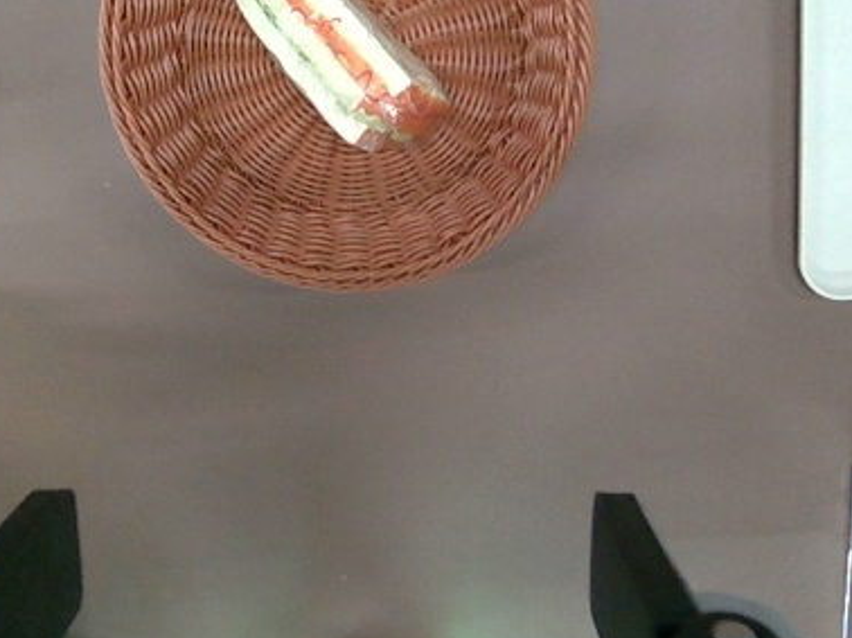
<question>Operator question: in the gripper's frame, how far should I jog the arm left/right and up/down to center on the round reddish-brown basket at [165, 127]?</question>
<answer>Go 13.7 centimetres left and 4.9 centimetres up.</answer>
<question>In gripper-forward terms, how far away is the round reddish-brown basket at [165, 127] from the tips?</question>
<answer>Around 40.0 centimetres forward.</answer>
